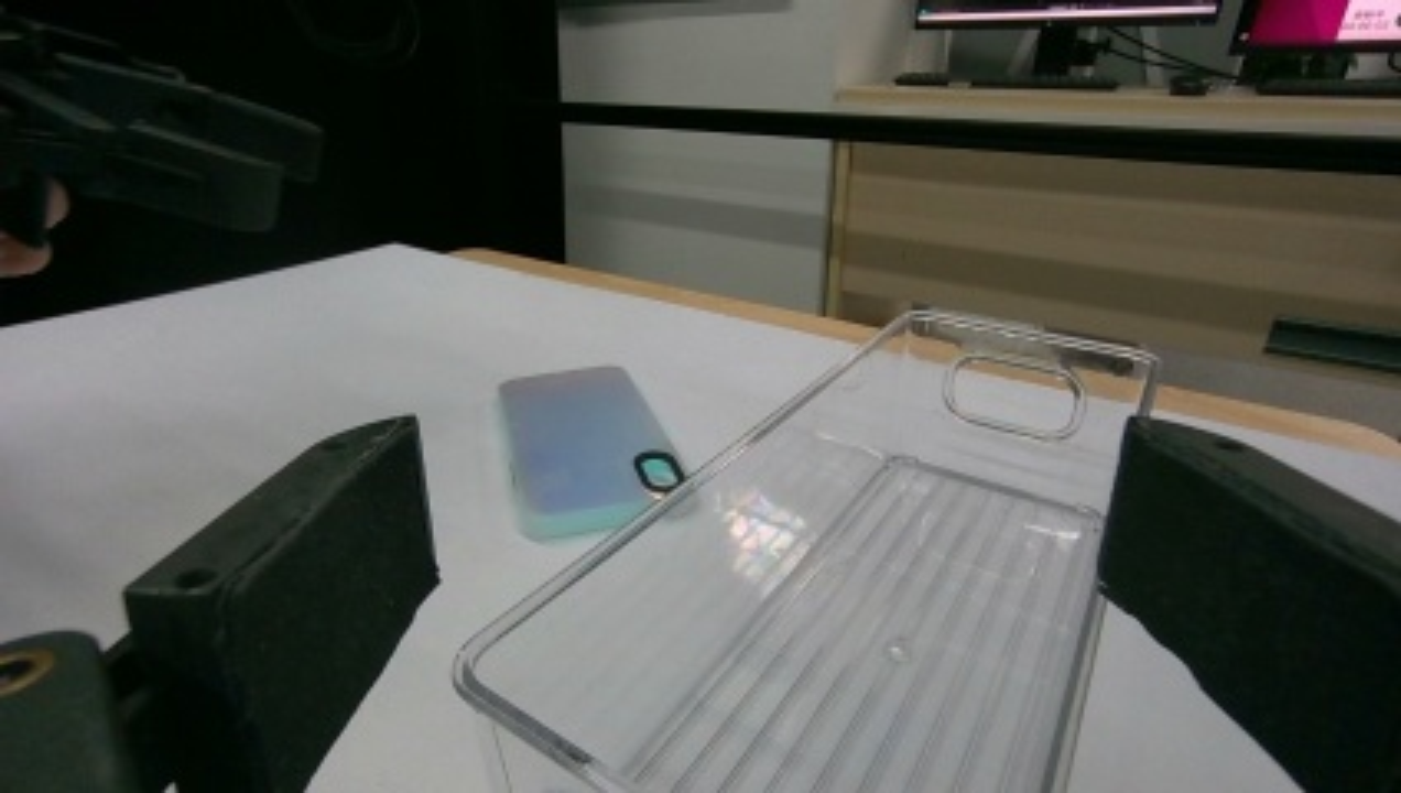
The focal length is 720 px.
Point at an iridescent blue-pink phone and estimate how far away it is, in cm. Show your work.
Pixel: (596, 467)
Edge pixels: (513, 462), (666, 435)
Size in pixels = √((666 - 513)² + (462 - 435)²) = 155 px
Real size ≈ 7.2 cm
Depth = focal length × real size / size in pixels = 720 × 7.2 / 155 = 33.4 cm
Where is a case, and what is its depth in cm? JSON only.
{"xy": [821, 636], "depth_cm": 23.5}
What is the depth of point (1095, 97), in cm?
125.0
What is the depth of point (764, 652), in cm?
22.8
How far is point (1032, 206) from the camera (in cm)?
134.8
